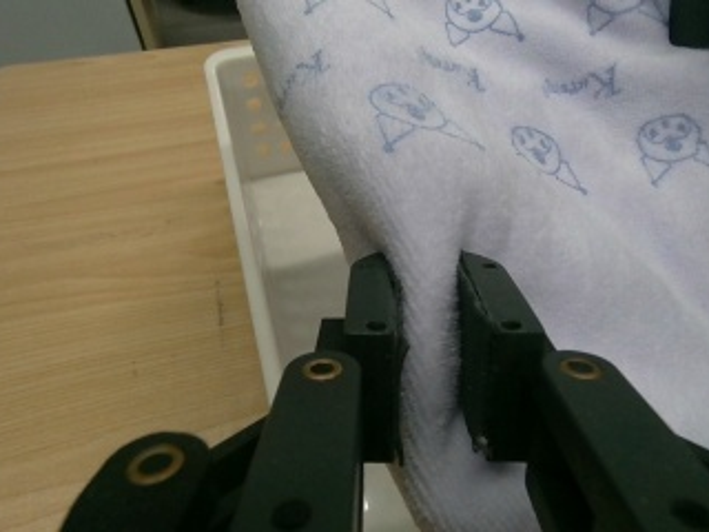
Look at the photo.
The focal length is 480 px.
From this vantage point, how far off is point <681, 227>? Tell me briefly. 14.9 centimeters from the camera.
the depth at point <495, 289>? Tell me briefly. Roughly 8.7 centimeters from the viewpoint.
What's the spatial distance between the cloth at <430, 333> and the basket at <271, 233>? Tell me briefly. Looks like 21.1 centimeters.
Is the towel at <572, 167> more remote from the camera than the cloth at <430, 333>? True or false? true
How far does the camera sit from point <80, 282>? Tell me briefly. I'd say 26.6 centimeters.
Report the depth value at point <80, 311>. Tell me briefly. Close to 25.5 centimeters.
Report the point-to-point distance between point <681, 227> and the towel at <572, 167>. Tell me briefly. 4.1 centimeters
i need the depth for the basket at <271, 233>
Tell me briefly. 29.1 centimeters from the camera.
